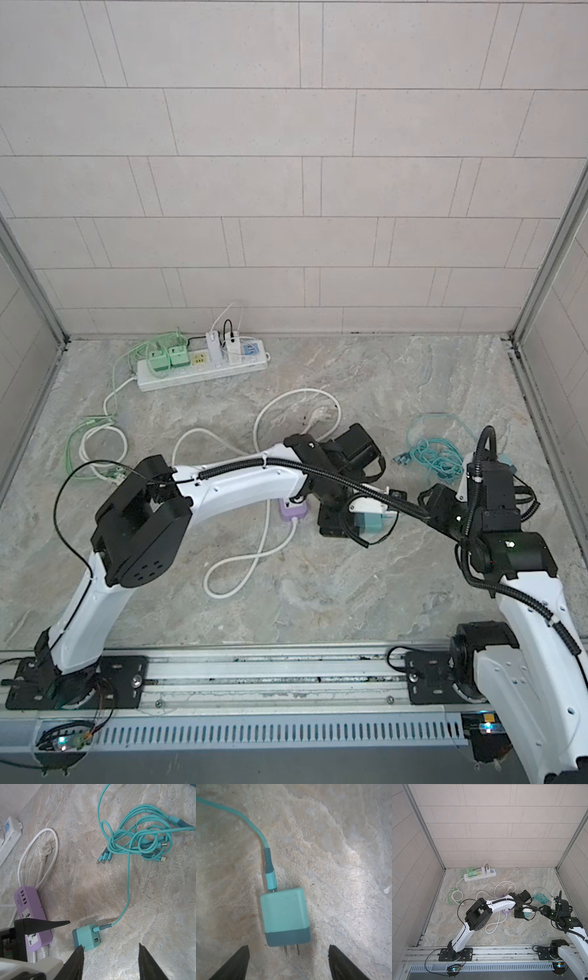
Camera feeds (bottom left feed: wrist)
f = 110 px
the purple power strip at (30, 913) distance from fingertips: 266 millimeters
